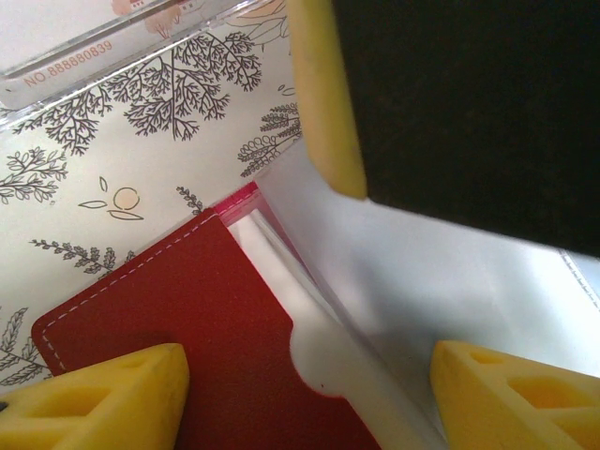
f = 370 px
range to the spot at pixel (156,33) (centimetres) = 11.7
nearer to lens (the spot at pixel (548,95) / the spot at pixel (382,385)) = spot at pixel (548,95)
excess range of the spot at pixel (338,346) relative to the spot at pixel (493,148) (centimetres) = 7.3
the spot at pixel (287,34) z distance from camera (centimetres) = 12.5
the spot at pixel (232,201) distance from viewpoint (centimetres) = 11.0
